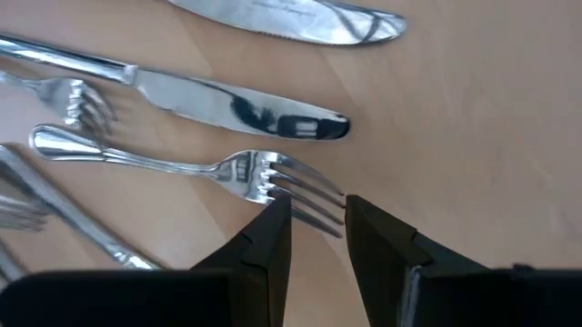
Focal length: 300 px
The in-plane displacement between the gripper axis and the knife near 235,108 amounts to 3.7 cm to the left and 2.9 cm up.
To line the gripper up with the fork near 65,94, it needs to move 13.8 cm to the left.
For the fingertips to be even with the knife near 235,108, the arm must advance 4.8 cm.
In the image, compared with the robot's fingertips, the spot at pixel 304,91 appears higher.
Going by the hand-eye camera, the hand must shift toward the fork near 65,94 up.
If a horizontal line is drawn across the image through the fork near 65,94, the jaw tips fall below it.
